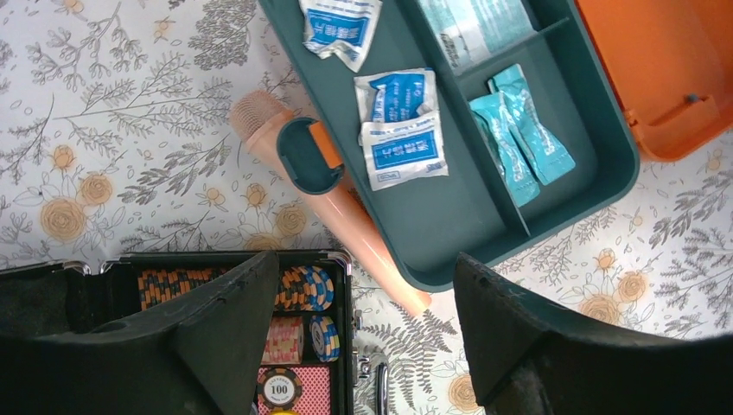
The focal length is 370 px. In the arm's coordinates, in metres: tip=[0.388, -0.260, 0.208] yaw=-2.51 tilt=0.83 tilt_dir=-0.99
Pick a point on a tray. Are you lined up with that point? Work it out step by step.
Tray: at (441, 216)
Where the gripper would land, going straight down: (355, 225)
Offset right in the picture ≈ 0.053 m
Offset up in the picture ≈ 0.011 m
Picture right, in the arm's axes = (cos(yaw), sin(yaw)) = (cos(-2.51), sin(-2.51)) = (-0.807, -0.590)
Picture up, in the arm's axes = (-sin(yaw), cos(yaw)) = (0.590, -0.807)
Move = offset right * picture right + offset up * picture up = 0.053 * (-0.807, -0.590) + 0.011 * (0.590, -0.807) = (-0.036, -0.040) m
New position = tip + move = (0.388, -0.260) + (-0.036, -0.040) = (0.352, -0.300) m
Length of the move = sqrt((-0.036)^2 + (-0.040)^2) = 0.054 m
Lined up (within 0.02 m)? 0.054 >= 0.02, so no
